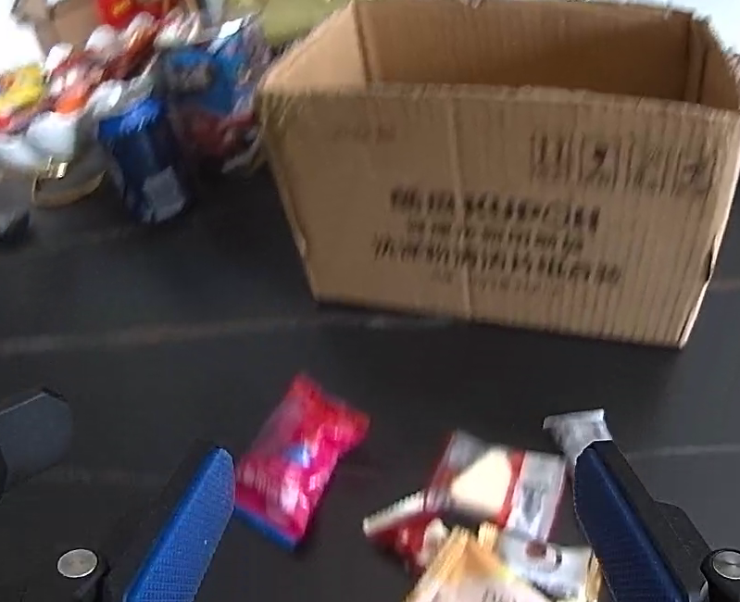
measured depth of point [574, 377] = 29.6 centimetres
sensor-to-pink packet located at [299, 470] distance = 25.9 centimetres
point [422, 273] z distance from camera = 31.9 centimetres
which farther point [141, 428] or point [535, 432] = Point [141, 428]
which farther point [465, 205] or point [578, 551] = Point [465, 205]
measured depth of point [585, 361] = 30.1 centimetres
